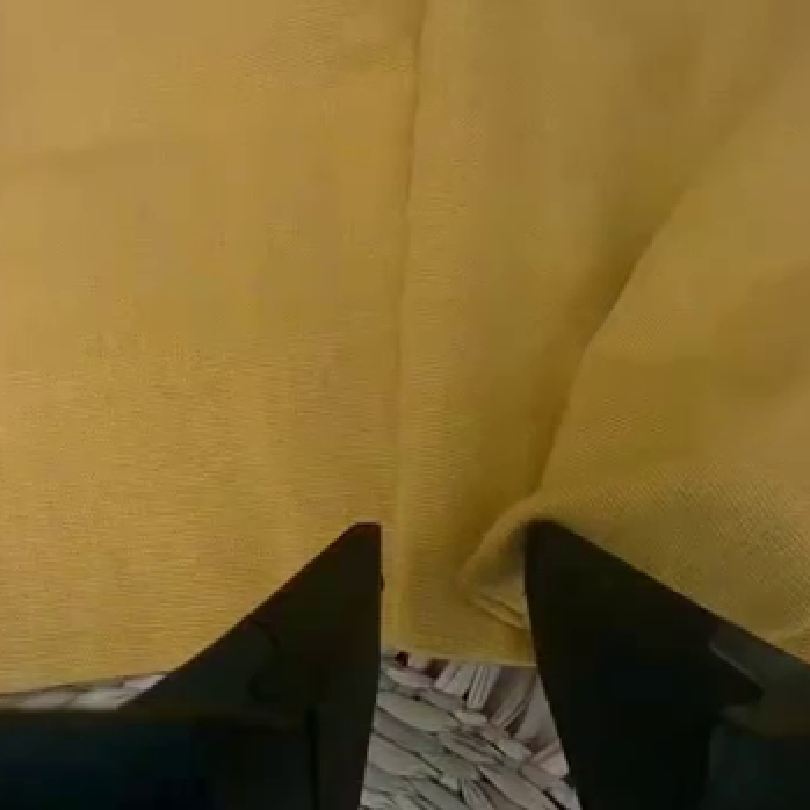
Lining the jaws up with the placemat at pixel (432, 690) requires a translation of 0mm to the left and 35mm down.
The axial distance from the jaws to the placemat at pixel (432, 690) is 11mm.
